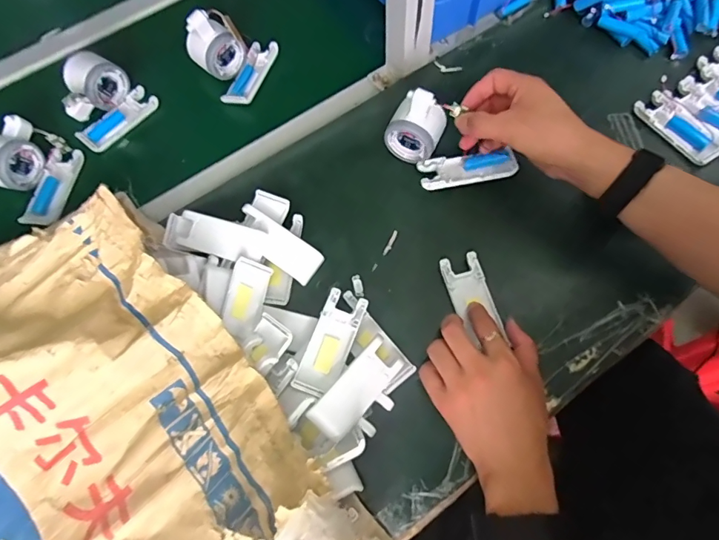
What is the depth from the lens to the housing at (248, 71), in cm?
60.2
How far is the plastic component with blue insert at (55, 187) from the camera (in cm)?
55.2
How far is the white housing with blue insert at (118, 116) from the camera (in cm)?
58.9
